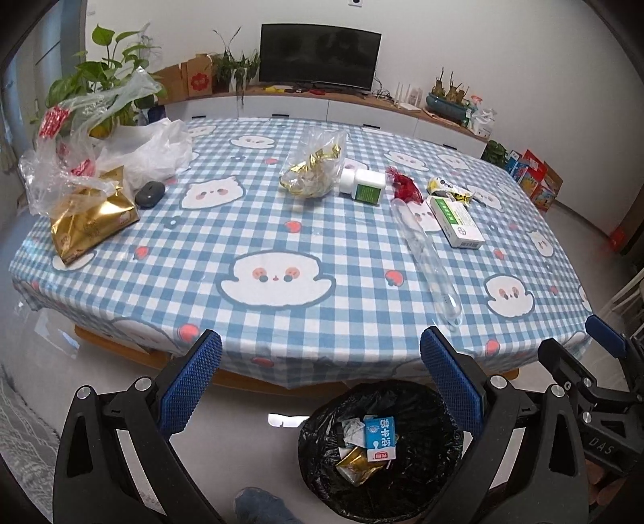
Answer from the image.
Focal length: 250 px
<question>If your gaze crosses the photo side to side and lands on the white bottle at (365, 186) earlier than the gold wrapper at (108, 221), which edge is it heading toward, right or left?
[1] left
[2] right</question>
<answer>1</answer>
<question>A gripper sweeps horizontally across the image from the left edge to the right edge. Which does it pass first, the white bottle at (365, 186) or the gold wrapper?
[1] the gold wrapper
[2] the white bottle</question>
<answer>1</answer>
